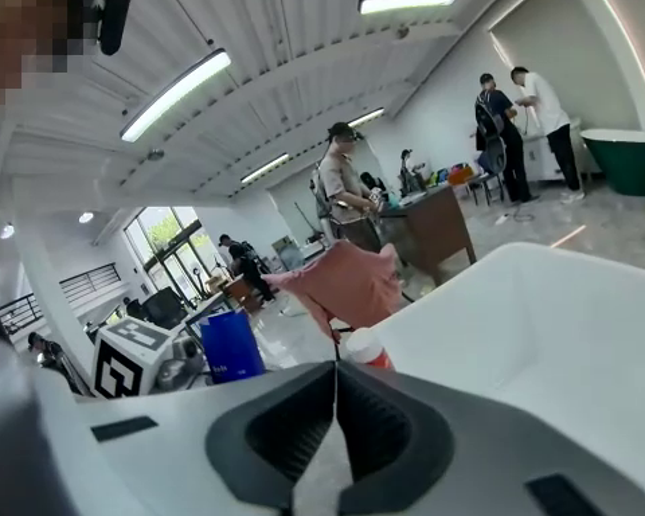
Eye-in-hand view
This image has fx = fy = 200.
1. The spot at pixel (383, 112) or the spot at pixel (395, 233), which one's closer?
The spot at pixel (395, 233).
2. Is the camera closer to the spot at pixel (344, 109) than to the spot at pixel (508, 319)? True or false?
False.
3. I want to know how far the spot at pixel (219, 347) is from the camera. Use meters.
0.18 m.
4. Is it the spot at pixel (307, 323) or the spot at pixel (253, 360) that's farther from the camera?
The spot at pixel (307, 323).
